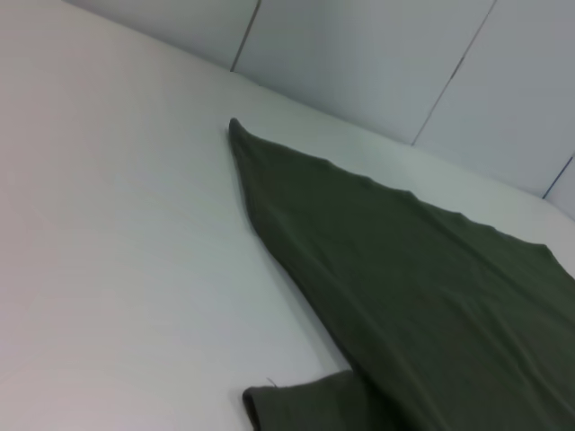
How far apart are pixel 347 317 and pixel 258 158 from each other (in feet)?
0.89

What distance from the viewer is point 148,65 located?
76.2cm

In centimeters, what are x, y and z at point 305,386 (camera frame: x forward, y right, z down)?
(30.8, 1.4, 9.4)

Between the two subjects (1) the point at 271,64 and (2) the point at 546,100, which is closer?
(1) the point at 271,64

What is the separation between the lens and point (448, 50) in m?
1.01

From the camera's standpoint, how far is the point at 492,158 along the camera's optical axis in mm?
1159

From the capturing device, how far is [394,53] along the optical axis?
1.00m

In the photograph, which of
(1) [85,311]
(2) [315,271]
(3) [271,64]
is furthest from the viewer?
(3) [271,64]

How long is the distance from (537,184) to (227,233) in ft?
3.31

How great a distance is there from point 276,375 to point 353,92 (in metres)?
0.80

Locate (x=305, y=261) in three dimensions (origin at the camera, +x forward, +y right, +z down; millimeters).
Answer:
(443, 20, 34)

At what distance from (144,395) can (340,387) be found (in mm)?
119

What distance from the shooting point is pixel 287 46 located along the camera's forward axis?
954mm

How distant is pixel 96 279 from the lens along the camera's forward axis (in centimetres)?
30.9

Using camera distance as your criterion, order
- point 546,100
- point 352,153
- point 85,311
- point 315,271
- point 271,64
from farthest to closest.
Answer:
point 546,100
point 271,64
point 352,153
point 315,271
point 85,311

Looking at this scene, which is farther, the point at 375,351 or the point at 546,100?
the point at 546,100

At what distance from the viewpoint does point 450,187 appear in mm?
933

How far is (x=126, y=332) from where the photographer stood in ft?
0.93

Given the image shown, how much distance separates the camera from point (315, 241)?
48.7 cm

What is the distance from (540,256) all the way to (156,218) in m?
0.60

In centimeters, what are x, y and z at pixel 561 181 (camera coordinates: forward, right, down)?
(123.1, 62.4, -8.4)

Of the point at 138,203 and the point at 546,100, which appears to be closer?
the point at 138,203

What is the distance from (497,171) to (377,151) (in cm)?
38.8
